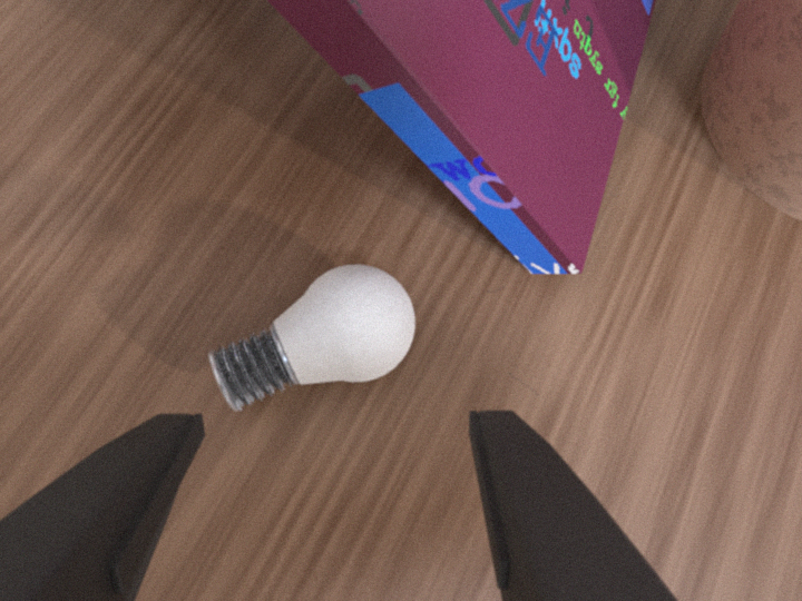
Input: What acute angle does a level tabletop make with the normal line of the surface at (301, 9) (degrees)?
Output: 0
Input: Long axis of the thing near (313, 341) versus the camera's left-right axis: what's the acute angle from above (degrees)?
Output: 25
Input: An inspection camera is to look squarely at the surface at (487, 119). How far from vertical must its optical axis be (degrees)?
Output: 48
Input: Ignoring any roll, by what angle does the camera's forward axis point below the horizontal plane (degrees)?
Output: 72
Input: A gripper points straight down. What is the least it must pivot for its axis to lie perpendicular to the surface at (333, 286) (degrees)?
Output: 30
